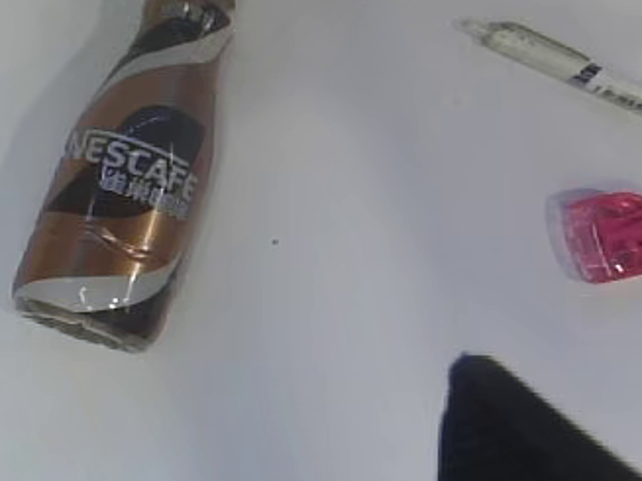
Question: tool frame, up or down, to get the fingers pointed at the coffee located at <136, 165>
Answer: Move down.

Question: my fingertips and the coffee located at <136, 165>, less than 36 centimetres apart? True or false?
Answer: true

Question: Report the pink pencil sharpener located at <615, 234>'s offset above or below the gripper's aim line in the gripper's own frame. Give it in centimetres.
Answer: Move 10.3 centimetres down.

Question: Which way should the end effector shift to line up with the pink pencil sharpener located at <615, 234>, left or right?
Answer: Right, no doubt.

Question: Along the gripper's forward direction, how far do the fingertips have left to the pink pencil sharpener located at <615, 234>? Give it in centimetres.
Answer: About 28.1 centimetres.

